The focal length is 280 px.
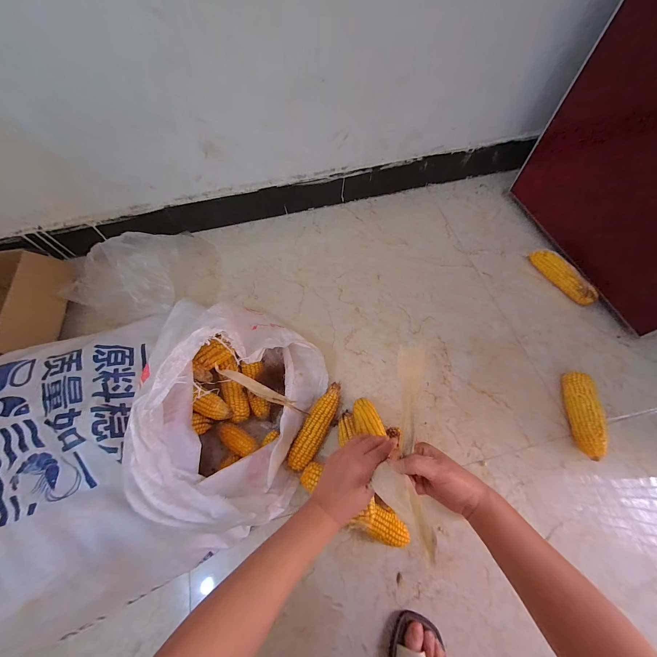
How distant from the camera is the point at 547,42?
2.216ft

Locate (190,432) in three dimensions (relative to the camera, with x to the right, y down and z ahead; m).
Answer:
(-0.238, 0.179, 0.483)

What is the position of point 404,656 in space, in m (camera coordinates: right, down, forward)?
(0.118, 0.507, 0.433)

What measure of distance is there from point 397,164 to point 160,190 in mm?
674

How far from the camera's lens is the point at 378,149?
795 mm

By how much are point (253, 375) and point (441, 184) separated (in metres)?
0.860

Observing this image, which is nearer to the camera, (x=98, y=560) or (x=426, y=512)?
(x=98, y=560)

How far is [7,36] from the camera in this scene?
492mm

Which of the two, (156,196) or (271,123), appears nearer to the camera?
(271,123)

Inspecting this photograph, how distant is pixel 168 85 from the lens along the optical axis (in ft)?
1.882

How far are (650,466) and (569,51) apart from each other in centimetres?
96.2

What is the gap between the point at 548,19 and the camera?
64.3 centimetres

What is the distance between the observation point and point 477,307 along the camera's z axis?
0.716 meters

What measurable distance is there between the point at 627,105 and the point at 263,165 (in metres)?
0.822

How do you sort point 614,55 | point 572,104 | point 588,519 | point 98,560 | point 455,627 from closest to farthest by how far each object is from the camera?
1. point 98,560
2. point 455,627
3. point 588,519
4. point 614,55
5. point 572,104

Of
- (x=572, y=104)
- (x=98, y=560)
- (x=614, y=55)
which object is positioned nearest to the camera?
(x=98, y=560)

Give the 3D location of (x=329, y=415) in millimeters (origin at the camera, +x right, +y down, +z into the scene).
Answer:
(2, 180, 577)

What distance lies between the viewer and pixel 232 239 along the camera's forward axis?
2.805ft

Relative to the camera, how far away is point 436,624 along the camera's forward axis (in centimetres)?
46.0

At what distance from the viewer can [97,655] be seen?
0.479 metres

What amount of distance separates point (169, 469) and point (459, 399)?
0.572 m

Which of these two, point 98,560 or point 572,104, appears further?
point 572,104

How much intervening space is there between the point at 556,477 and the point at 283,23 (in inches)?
41.11
